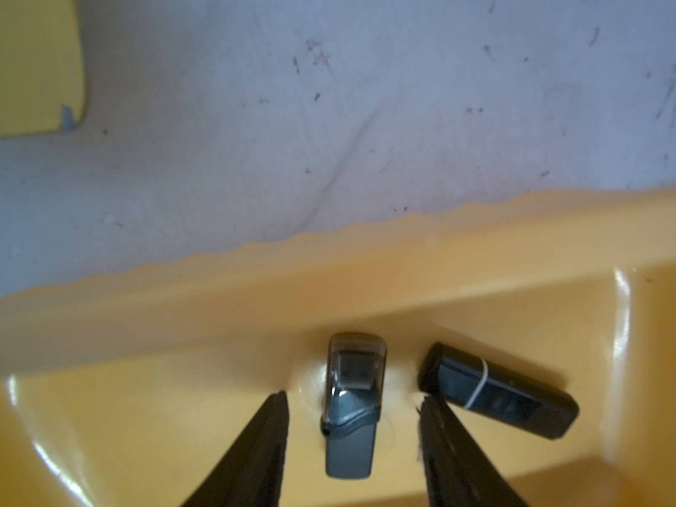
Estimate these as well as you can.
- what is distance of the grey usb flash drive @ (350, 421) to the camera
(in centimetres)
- Approx. 9.8 centimetres
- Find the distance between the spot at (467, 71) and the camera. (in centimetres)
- Approx. 7.5 centimetres
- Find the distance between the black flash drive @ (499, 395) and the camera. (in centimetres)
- Approx. 9.1 centimetres
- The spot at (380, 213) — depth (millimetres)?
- Approx. 88 millimetres
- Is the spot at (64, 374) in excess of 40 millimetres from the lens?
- Yes
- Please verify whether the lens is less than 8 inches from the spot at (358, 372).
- Yes
